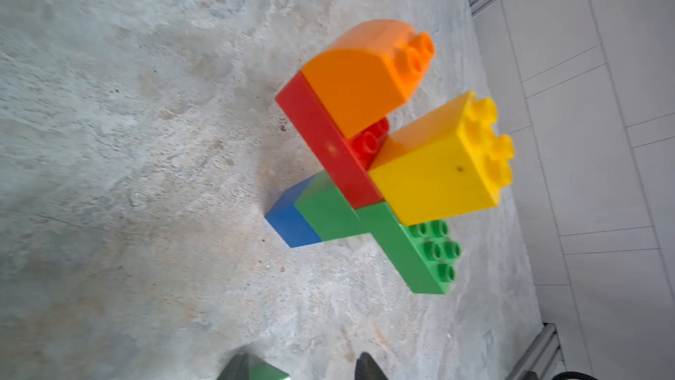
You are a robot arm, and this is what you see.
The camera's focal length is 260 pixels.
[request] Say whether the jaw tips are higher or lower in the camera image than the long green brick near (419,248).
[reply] lower
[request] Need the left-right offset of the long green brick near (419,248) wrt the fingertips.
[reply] right by 5.8 cm
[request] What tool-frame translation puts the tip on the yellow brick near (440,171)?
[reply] right by 5.1 cm, up by 5.9 cm and forward by 3.0 cm
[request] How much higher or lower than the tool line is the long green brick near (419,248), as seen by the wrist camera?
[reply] up by 1.7 cm
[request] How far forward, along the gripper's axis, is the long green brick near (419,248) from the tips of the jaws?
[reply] 4.5 cm
